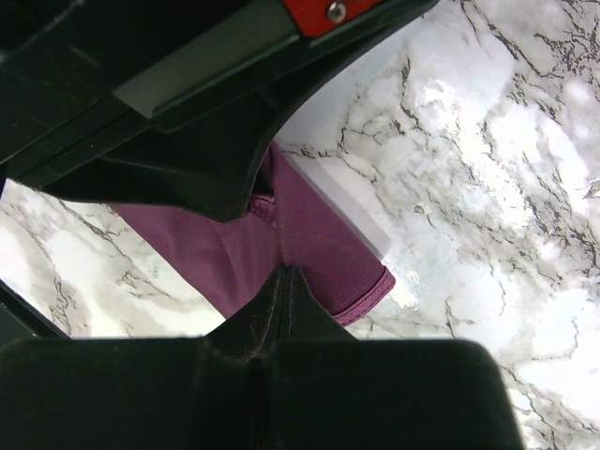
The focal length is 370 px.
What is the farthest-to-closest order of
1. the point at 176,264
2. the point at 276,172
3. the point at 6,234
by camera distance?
the point at 6,234 > the point at 176,264 > the point at 276,172

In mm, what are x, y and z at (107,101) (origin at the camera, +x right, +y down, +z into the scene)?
(-33, -21, 62)

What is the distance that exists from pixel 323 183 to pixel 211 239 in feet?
0.185

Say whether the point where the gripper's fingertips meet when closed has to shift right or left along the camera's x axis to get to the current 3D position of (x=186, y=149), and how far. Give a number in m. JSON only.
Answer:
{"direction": "left", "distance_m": 0.027}

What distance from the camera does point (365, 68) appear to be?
0.473 ft

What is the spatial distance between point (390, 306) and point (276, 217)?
0.079 meters

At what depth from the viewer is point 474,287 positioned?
0.175m

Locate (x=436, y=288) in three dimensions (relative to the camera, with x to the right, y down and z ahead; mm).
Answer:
(65, 30, 178)

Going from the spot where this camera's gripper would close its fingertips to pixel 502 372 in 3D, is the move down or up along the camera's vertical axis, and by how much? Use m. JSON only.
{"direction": "down", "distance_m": 0.057}

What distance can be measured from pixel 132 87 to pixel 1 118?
0.072 ft

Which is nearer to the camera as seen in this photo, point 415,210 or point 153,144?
point 153,144

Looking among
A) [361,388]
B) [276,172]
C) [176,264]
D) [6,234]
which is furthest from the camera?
[6,234]

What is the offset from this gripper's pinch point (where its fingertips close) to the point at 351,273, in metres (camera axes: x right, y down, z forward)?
(0.027, 0.000, 0.008)

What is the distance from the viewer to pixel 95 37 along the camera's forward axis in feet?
0.146

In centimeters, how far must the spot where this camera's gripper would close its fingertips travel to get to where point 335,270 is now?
2.0

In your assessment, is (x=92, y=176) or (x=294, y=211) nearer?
(x=92, y=176)

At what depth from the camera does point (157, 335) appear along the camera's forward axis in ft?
0.711

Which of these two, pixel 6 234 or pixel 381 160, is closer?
pixel 381 160

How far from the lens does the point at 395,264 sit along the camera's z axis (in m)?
0.176

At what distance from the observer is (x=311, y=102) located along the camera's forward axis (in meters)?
0.152

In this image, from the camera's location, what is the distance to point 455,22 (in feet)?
0.438

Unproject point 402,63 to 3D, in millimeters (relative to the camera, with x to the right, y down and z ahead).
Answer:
(39, -63, 141)

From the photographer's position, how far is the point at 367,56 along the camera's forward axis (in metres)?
0.142

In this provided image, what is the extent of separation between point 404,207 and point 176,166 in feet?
0.335

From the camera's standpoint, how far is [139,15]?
43mm

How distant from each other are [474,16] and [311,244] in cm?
10.4

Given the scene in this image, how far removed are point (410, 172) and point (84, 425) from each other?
149mm
